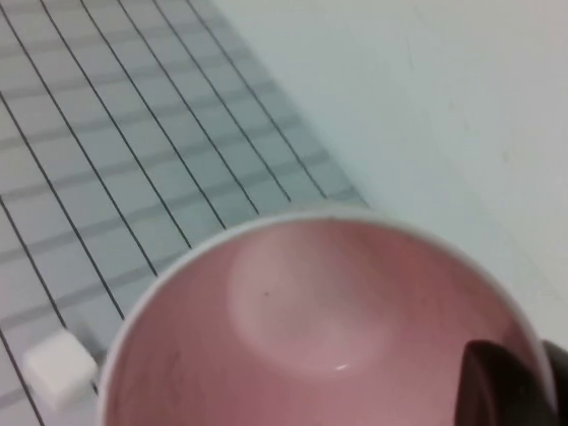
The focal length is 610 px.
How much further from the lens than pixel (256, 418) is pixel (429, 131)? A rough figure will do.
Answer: 39 cm.
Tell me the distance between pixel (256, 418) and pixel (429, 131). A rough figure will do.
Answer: 43 cm.
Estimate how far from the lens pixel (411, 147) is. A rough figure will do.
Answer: 57 cm.
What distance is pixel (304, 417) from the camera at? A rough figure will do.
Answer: 16 cm.
